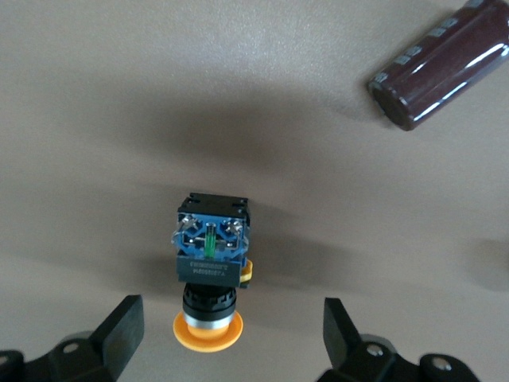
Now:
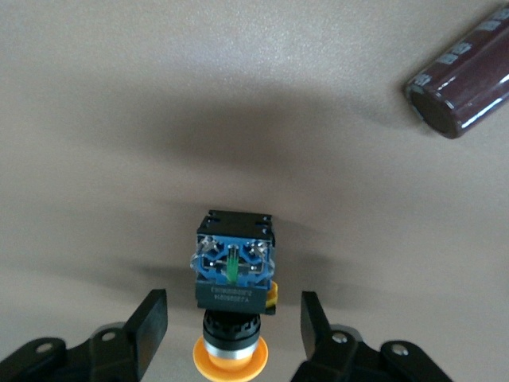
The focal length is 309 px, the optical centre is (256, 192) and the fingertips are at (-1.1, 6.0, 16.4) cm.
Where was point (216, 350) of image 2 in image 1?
[195, 321]
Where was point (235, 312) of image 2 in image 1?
[212, 285]
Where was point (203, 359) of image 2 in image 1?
[183, 330]
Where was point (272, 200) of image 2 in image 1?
[249, 185]
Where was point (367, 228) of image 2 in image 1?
[335, 212]
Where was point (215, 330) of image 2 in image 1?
[194, 302]
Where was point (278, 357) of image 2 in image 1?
[253, 331]
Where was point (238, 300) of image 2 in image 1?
[215, 273]
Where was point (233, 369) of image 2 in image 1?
[210, 338]
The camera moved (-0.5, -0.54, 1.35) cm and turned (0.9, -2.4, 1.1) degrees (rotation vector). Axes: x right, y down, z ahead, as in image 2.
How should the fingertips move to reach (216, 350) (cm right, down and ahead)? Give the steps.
Match in image 1: (195, 321)
Lens distortion: small
Corrected for the turn = (195, 321) rotated by (-0.9, 2.4, -1.1) degrees = (211, 327)
Parallax in y = 327 - 350 = -23 px
Pixels from centre = 327 - 192 = 135 px
Depth = (focal length * move down - pixels from centre * move ahead) / parallax = (309 * (-0.54) - 135 * 1.35) / (-23) = (-166.86 - 182.25) / (-23) = -349.11 / (-23) = 15.2 cm
Right of the camera = (x - centre x) * depth / focal length = (216 - 256) * 15.2 / 309 = -2.0 cm
Down from the camera = (y - centre y) * depth / focal length = (350 - 192) * 15.2 / 309 = 7.8 cm
From the fingertips = (right, down, depth) - fingertips = (-2.0, 7.8, 15.2) - (-1.1, 6.0, 16.4) = (-0.9, 1.8, -1.2) cm
If I closed now, would that point be between the fingertips? maybe
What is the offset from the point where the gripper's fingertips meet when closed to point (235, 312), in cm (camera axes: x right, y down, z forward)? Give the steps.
Match in image 1: (212, 285)
Lens distortion: small
Corrected for the turn = (212, 285) rotated by (-0.9, 2.4, -1.1) degrees = (227, 291)
Parallax in y = 291 - 312 = -21 px
Pixels from centre = 291 - 192 = 99 px
Depth = (focal length * move down - pixels from centre * move ahead) / parallax = (309 * (-0.54) - 99 * 1.35) / (-21) = (-166.86 - 133.65) / (-21) = -300.51 / (-21) = 14.3 cm
Right of the camera = (x - centre x) * depth / focal length = (235 - 256) * 14.3 / 309 = -1.0 cm
Down from the camera = (y - centre y) * depth / focal length = (312 - 192) * 14.3 / 309 = 5.6 cm
From the fingertips = (right, down, depth) - fingertips = (-1.0, 5.6, 14.3) - (-1.1, 6.0, 16.4) = (0.1, -0.4, -2.1) cm
If I closed now, would that point be between the fingertips? yes
